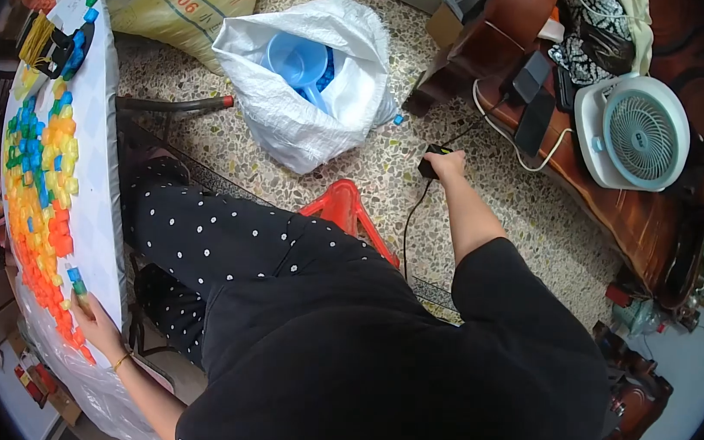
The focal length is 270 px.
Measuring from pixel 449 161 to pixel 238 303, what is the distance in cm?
45.8

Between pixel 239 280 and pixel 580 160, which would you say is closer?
pixel 239 280

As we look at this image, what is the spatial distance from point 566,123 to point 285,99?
609mm

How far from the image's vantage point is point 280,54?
0.596 m

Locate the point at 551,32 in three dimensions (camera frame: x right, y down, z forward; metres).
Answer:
(0.424, -0.393, 0.329)

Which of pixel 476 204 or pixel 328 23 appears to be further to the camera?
pixel 328 23

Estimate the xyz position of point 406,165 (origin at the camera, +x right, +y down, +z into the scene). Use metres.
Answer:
(0.167, -0.167, 0.791)

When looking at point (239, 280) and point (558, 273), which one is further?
point (558, 273)

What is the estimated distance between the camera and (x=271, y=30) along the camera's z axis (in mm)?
516

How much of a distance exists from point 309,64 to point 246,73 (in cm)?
24.4

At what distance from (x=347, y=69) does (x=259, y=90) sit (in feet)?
0.743

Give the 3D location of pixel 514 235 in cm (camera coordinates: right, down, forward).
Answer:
(60.7, 6.7, 85.8)

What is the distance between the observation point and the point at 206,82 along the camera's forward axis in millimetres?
709

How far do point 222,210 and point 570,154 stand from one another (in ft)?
2.288

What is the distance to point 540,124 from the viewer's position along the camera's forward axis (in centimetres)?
56.7

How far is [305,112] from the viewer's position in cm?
46.9

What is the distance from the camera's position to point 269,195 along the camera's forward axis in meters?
0.810

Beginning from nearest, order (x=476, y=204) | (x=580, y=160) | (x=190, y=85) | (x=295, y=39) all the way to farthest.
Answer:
(x=476, y=204)
(x=580, y=160)
(x=295, y=39)
(x=190, y=85)

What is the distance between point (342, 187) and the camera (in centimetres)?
77.9

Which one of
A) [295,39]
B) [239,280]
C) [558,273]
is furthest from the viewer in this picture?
[558,273]

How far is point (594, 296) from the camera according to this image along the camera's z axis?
1.006m

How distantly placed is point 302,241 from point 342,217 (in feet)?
0.963

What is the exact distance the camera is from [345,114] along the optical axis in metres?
0.595
